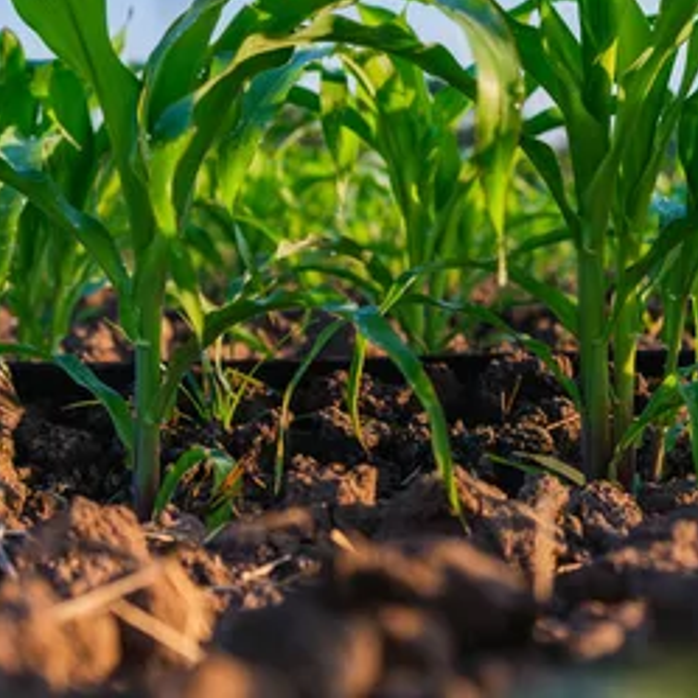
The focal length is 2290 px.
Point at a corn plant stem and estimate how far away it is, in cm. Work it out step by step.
Pixel: (147, 374)
Edges: (144, 519), (152, 242)
Span in pixels = √((152 - 144)² + (519 - 242)²) = 277 px
True span ≈ 15.2 cm
Depth = focal length · true span / span in pixels = 2290 · 15.2 / 277 = 125.7 cm
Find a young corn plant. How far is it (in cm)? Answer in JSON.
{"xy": [601, 7], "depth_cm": 128.9}
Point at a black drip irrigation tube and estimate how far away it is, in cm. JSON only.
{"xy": [472, 363], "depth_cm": 161.1}
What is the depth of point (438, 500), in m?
1.168
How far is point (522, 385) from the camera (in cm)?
156.8
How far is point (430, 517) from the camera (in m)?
1.166
